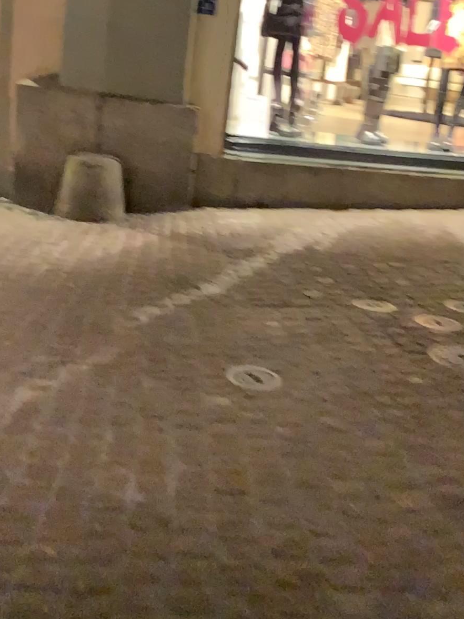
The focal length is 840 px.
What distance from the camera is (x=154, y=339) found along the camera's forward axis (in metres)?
3.42

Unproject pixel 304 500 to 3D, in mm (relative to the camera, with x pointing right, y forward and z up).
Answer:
(193, 2260, -510)

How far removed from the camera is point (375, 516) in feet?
7.24

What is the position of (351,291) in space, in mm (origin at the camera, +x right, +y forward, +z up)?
(603, 4225, 89)

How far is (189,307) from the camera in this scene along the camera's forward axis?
3842 mm

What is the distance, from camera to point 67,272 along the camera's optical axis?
4.28 meters

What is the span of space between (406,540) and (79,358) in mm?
1508

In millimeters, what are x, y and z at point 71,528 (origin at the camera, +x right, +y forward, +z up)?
(-388, 2044, -529)

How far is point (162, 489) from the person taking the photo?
89.4 inches

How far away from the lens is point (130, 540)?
202 cm

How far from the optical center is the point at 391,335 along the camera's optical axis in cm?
364

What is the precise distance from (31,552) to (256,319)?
77.1 inches

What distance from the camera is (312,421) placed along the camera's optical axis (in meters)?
2.76

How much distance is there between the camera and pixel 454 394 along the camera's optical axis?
120 inches
